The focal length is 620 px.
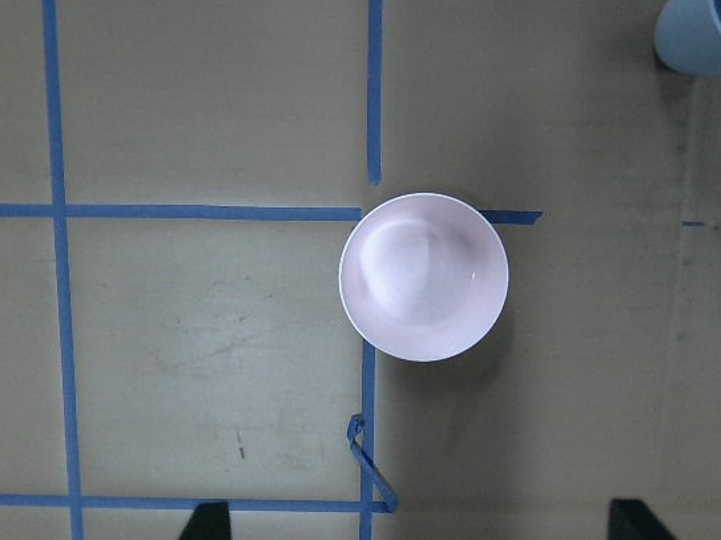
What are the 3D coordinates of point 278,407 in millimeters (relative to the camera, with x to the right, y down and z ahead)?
(-65, 110, 493)

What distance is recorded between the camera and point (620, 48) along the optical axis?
1.467 feet

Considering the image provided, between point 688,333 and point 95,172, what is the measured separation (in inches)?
18.62

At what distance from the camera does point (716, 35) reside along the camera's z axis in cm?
35.0

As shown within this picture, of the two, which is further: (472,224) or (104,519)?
(104,519)

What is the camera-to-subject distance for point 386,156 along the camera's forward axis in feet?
1.520

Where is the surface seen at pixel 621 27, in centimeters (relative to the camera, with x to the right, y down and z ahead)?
(19.0, -17.7, 44.5)

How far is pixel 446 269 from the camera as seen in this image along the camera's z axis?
46.9 centimetres

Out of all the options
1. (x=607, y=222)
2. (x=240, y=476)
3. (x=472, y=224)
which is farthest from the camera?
(x=240, y=476)

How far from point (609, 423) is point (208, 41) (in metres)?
0.426

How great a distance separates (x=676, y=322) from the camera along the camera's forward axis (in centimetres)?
47.2

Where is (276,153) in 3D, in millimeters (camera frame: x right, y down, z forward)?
(-63, -87, 466)

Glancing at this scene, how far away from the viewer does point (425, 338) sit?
0.461 meters

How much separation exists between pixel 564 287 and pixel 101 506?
41.5 centimetres

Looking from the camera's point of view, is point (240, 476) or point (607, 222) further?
point (240, 476)

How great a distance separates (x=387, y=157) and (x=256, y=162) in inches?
3.90

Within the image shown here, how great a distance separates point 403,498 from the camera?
499 millimetres

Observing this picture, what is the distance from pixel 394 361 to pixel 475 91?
214 millimetres

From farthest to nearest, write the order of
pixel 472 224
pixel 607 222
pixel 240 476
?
pixel 240 476, pixel 607 222, pixel 472 224

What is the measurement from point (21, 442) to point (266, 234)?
265 mm

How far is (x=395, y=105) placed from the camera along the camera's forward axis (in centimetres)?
45.8

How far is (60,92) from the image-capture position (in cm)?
46.5

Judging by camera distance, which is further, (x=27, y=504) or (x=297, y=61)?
(x=27, y=504)
